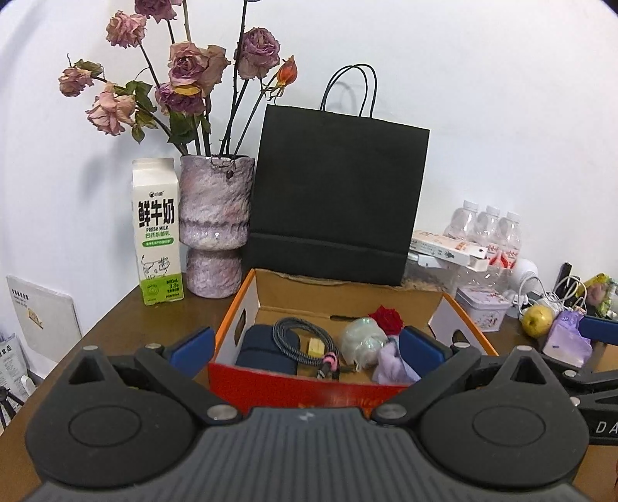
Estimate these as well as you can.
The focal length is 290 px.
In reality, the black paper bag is 9.9 inches wide.
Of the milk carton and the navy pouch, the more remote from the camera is the milk carton.
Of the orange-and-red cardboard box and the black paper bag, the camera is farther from the black paper bag.
